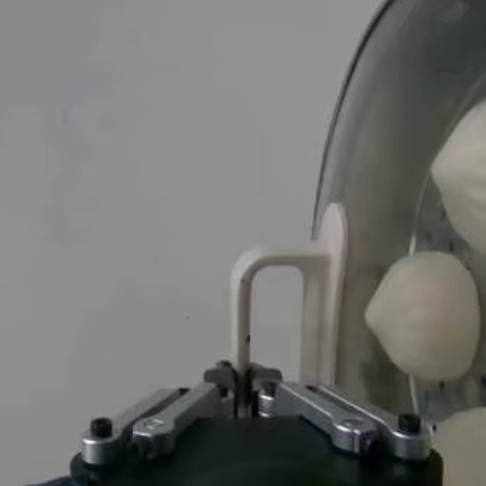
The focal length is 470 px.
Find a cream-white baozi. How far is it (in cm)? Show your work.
Location: (424, 319)
Opposite edges: (394, 263), (466, 370)
Apparent size = sqrt((466 - 394)**2 + (370 - 263)**2) = 129 px
True size ~ 7.5 cm
Distance = focal length * true size / apparent size = 470 * 7.5 / 129 = 27.3 cm
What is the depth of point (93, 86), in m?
0.502
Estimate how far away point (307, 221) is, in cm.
53.0
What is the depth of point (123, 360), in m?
0.558
